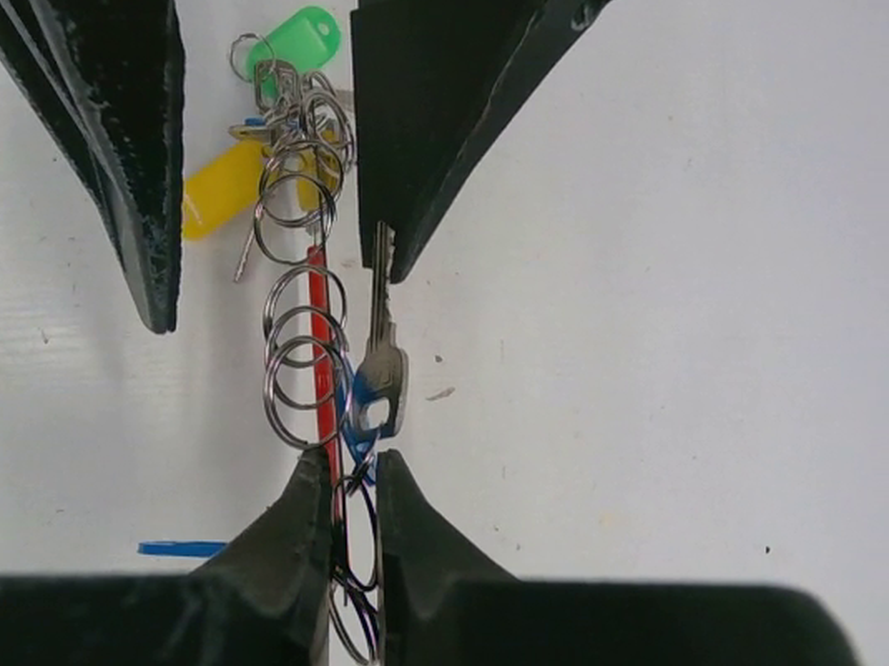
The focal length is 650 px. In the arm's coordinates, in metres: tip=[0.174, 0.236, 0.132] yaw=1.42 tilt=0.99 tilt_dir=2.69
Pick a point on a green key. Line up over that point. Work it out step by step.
Green key: pixel (304, 40)
Going straight down, the gripper lands at: (236, 439)
Error right in the picture ≈ 0.025 m
Error up in the picture ≈ 0.167 m
Picture right, in the arm's axes = (cos(yaw), sin(yaw)) = (cos(1.42), sin(1.42)) = (0.150, 0.989)
Picture up, in the arm's axes = (-sin(yaw), cos(yaw)) = (-0.989, 0.150)
Move = error right × picture right + error up × picture up = 0.025 × (0.150, 0.989) + 0.167 × (-0.989, 0.150) = (-0.161, 0.050) m
Target = tip + move = (0.174, 0.236) + (-0.161, 0.050) = (0.013, 0.286) m
Length of the move = √((-0.161)² + 0.050²) = 0.169 m
Lined up before the move (within 0.02 m)? 0.169 ≥ 0.02, so no
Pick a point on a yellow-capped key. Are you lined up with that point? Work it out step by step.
Yellow-capped key: pixel (220, 190)
Going straight down, the gripper lands at: (236, 439)
Error right in the picture ≈ -0.010 m
Error up in the picture ≈ 0.096 m
Picture right, in the arm's axes = (cos(yaw), sin(yaw)) = (cos(1.42), sin(1.42)) = (0.150, 0.989)
Picture up, in the arm's axes = (-sin(yaw), cos(yaw)) = (-0.989, 0.150)
Move = error right × picture right + error up × picture up = -0.010 × (0.150, 0.989) + 0.096 × (-0.989, 0.150) = (-0.096, 0.005) m
Target = tip + move = (0.174, 0.236) + (-0.096, 0.005) = (0.078, 0.241) m
Length of the move = √((-0.096)² + 0.005²) = 0.096 m
Lined up (within 0.02 m)? 0.096 ≥ 0.02, so no
